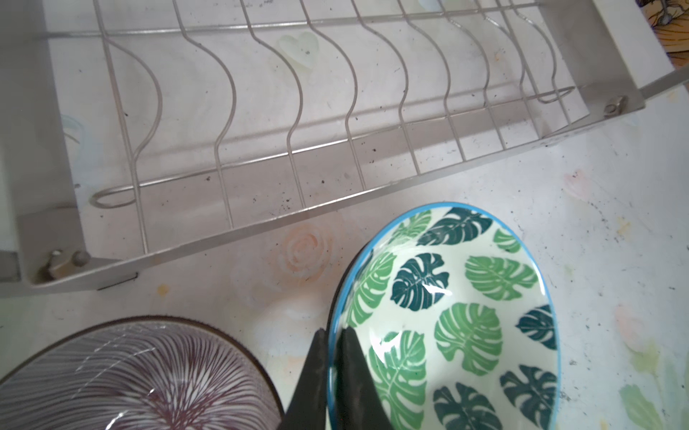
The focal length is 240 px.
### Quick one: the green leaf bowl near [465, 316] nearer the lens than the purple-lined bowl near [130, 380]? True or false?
False.

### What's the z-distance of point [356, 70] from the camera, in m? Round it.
The camera is 0.20 metres from point [356, 70].

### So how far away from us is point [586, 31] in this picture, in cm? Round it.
19 centimetres, roughly.

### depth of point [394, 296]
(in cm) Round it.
15 centimetres or so.

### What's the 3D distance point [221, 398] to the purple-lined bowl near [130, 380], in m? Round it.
About 0.04 metres, straight-line.

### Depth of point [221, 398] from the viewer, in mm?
Around 130 millimetres.

